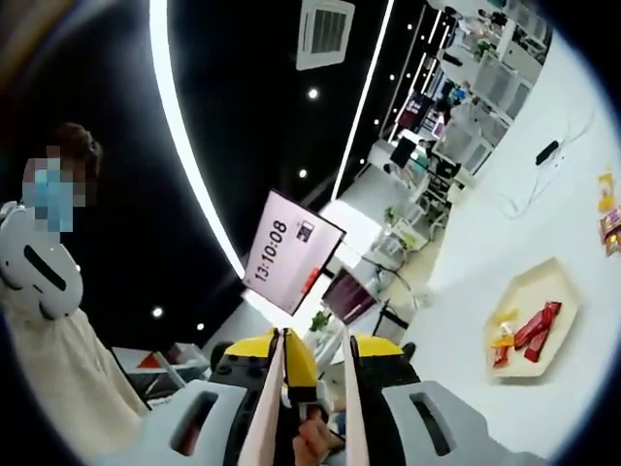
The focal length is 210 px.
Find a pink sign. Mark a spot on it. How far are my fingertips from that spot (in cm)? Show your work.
Where the fingertips would meet: pixel (331, 324), depth ≈ 12.8 cm
Pink sign: pixel (296, 242), depth ≈ 85.7 cm
Forward = object depth - fingertip depth = 85.7 - 12.8 = 72.9 cm
Right of the fingertips ≈ -8.5 cm
Down from the fingertips ≈ -5.0 cm
Distance = √(forward² + right² + down²) = √(72.9² + (-8.5)² + (-5.0)²) = 73.6 cm
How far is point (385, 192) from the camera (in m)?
5.838
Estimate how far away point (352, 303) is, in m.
0.924
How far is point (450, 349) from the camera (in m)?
0.351
